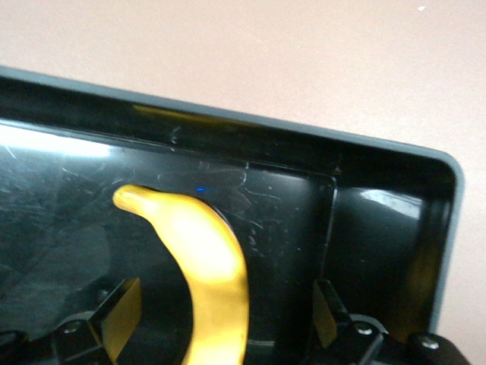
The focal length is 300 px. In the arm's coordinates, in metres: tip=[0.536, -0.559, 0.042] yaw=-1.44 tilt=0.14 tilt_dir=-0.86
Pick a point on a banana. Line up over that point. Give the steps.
Banana: at (209, 266)
Where the gripper would land: (226, 297)
Error right in the image ≈ -0.010 m
Error up in the image ≈ 0.019 m
Image right, in the arm's axes = (cos(yaw), sin(yaw)) = (cos(-1.44), sin(-1.44)) = (0.130, -0.991)
Image up, in the arm's axes = (-sin(yaw), cos(yaw)) = (0.991, 0.130)
Move = error right × image right + error up × image up = -0.010 × (0.130, -0.991) + 0.019 × (0.991, 0.130) = (0.018, 0.012) m
Target = tip + move = (0.536, -0.559) + (0.018, 0.012) = (0.554, -0.547) m
Length of the move = √(0.018² + 0.012²) = 0.022 m
Lined up before the move (within 0.02 m)? 0.022 ≥ 0.02, so no
